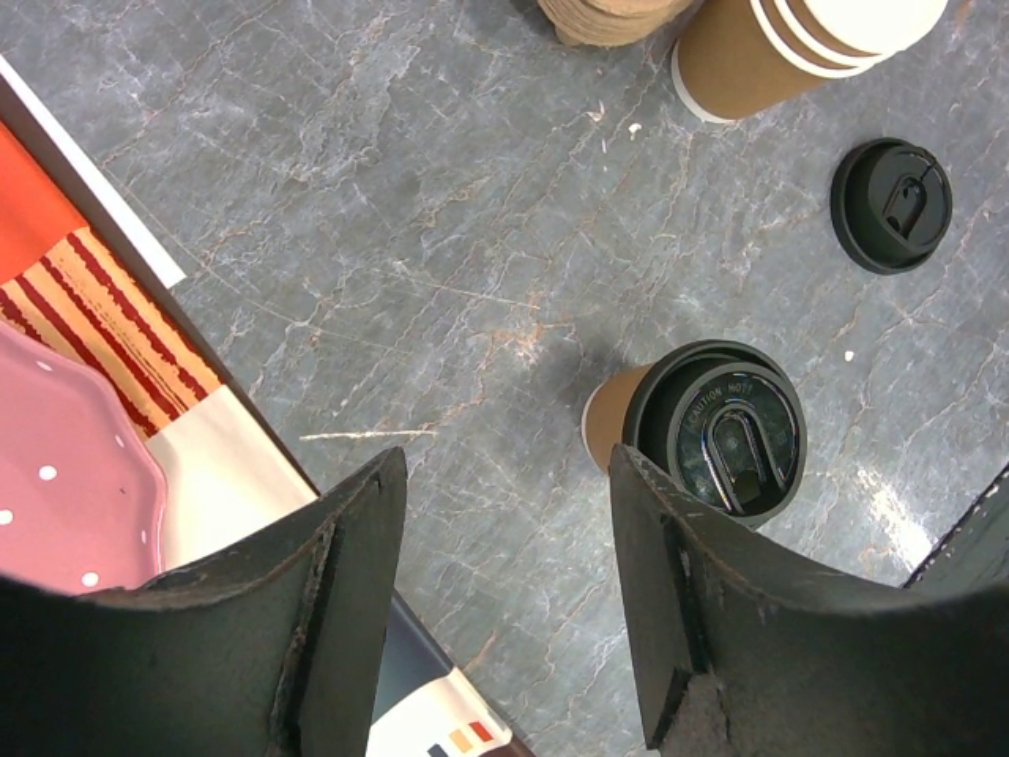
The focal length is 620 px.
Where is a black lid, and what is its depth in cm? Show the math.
Position in the image: (891, 196)
Endpoints: (891, 139), (891, 273)
Size in the image = 273 - 139 = 134 px
Real size ~ 8.6 cm
Distance from the camera = focal length * real size / size in the image = 620 * 8.6 / 134 = 39.8 cm
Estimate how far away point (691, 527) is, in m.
0.09
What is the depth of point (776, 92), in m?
0.32
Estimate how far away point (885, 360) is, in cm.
41.2
